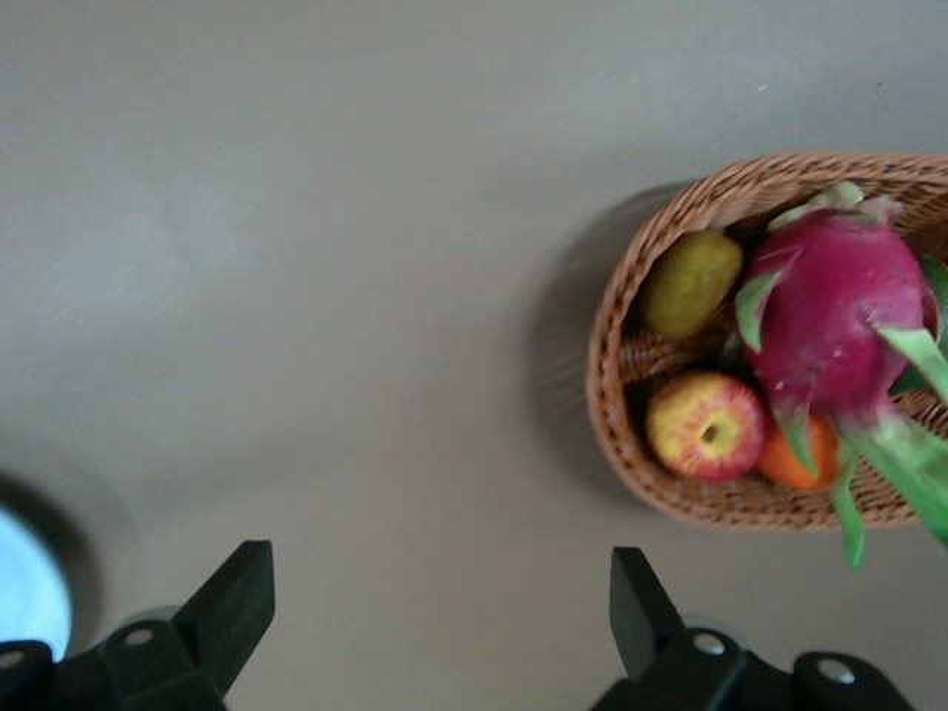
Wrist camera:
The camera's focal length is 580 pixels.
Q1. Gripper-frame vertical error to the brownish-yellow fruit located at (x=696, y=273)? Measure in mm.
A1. 98 mm up

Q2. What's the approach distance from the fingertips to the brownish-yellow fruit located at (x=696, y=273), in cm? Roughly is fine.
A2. About 18 cm

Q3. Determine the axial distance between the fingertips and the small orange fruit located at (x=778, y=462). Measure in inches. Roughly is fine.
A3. About 8 in

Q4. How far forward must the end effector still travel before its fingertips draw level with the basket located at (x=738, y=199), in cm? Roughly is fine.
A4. About 19 cm

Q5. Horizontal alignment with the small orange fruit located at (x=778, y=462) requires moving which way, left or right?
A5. Right

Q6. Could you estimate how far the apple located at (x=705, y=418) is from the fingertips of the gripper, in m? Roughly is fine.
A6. About 0.24 m

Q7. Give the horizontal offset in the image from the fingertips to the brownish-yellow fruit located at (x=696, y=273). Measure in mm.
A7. 137 mm right

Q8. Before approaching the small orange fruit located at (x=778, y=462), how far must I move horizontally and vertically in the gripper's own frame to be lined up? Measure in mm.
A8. 203 mm right, 21 mm down

